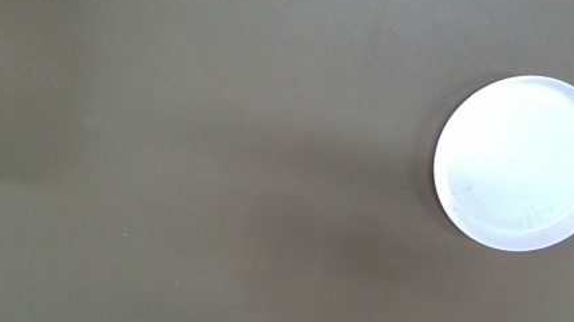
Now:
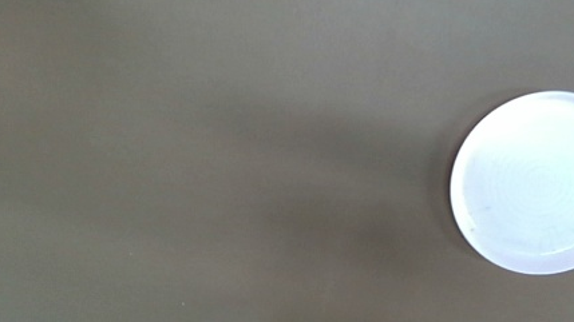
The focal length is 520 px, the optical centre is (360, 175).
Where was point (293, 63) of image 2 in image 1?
[284, 49]
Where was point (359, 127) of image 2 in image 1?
[347, 110]
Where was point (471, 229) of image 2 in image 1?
[454, 208]
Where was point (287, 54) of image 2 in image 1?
[278, 40]
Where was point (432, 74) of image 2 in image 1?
[416, 59]
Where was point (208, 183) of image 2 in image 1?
[201, 165]
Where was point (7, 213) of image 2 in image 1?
[4, 194]
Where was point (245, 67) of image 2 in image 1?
[238, 52]
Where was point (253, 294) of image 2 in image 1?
[244, 273]
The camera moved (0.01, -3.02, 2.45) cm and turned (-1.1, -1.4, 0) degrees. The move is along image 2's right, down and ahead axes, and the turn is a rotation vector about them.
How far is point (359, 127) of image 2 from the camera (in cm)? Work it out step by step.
Match in image 1: (347, 110)
Lens distortion: small
Corrected for the turn = (347, 110) rotated by (1.1, 1.4, 0) degrees = (360, 100)
Parallax in y = 100 - 127 = -27 px
Pixels from centre = 100 - 175 = -75 px
Depth = (focal length * move down - pixels from centre * move ahead) / parallax = (520 * (-3.02) - (-75) * 2.45) / (-27) = (-1570.4 - (-183.75)) / (-27) = -1386.65 / (-27) = 51.4 cm
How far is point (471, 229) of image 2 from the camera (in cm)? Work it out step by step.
Match in image 1: (454, 208)
Lens distortion: small
Corrected for the turn = (454, 208) rotated by (1.1, 1.4, 0) degrees = (467, 198)
Parallax in y = 198 - 229 = -31 px
Pixels from centre = 198 - 175 = 23 px
Depth = (focal length * move down - pixels from centre * move ahead) / parallax = (520 * (-3.02) - 23 * 2.45) / (-31) = (-1570.4 - 56.35) / (-31) = -1626.75 / (-31) = 52.5 cm
